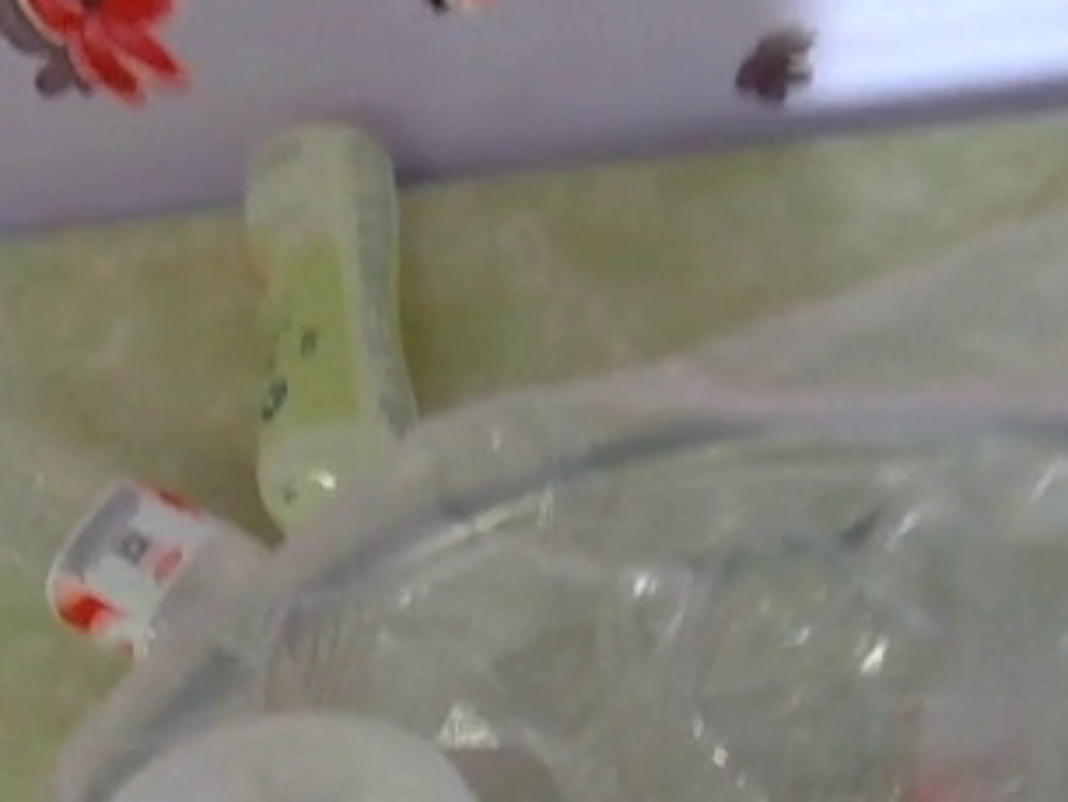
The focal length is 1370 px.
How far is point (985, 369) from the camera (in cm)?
19.5
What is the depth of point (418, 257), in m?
0.609
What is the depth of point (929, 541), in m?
0.198
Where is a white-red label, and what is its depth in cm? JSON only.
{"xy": [113, 572], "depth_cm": 49.2}
